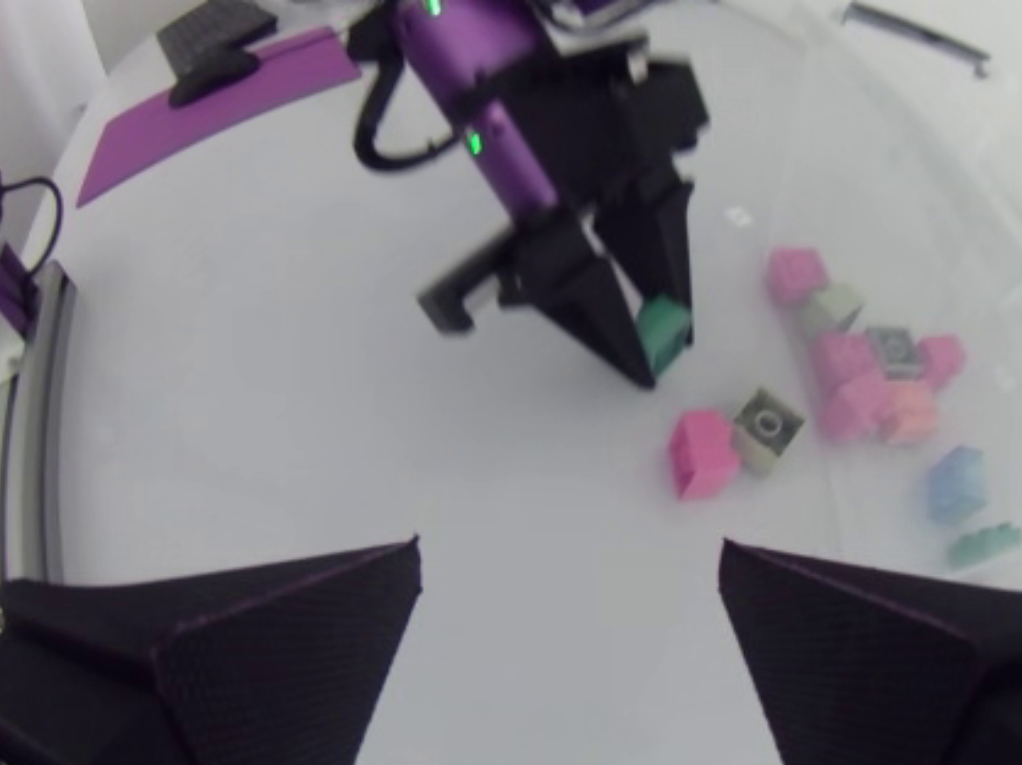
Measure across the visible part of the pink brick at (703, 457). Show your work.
Physical span ≈ 4.1 cm
Opposite edges: (691, 410), (713, 496)
Span in the image = √((713 − 691)² + (496 − 410)²) = 89 px
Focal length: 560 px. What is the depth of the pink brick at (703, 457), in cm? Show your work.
Depth = focal length × physical span ÷ span in the image = 560 × 4.1 ÷ 89 = 25.8 cm
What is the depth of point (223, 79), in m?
0.476
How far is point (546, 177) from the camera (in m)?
0.197
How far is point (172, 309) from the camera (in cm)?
30.8
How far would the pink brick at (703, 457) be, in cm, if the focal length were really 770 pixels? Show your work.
Depth = focal length × physical span ÷ span in the image = 770 × 4.1 ÷ 89 = 35.5 cm
